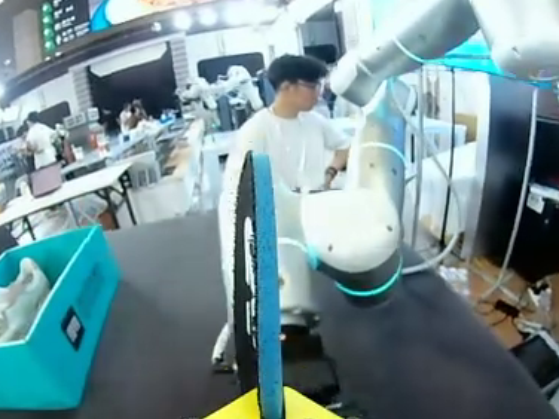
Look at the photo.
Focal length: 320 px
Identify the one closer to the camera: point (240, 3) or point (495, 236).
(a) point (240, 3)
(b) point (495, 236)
b
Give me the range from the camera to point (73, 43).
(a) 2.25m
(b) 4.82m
b
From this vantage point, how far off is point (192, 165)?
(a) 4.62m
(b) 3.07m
b
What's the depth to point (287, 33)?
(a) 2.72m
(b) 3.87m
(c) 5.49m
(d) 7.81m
c
